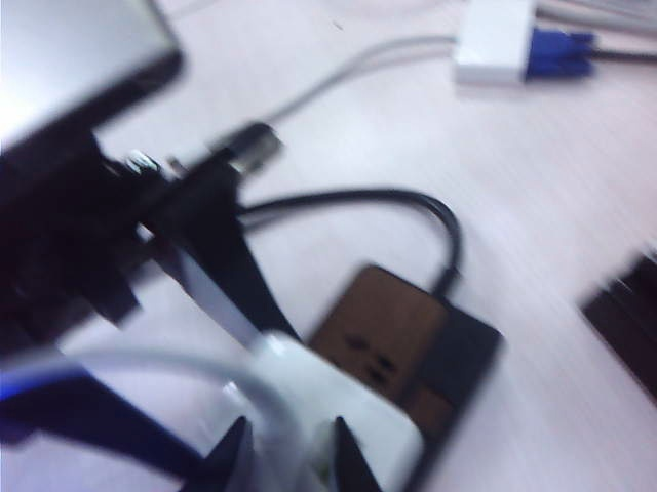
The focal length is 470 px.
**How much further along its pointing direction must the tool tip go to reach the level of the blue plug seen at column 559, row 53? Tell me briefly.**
That'd be 22.3 centimeters.

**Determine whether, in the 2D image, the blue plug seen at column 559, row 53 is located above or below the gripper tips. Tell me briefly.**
The blue plug seen at column 559, row 53 appears above the gripper tips in the 2D image.

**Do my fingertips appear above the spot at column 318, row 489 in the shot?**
Yes.

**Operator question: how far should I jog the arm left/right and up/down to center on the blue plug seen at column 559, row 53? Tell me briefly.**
Roughly 13.2 centimeters to the right and 3.5 centimeters up.

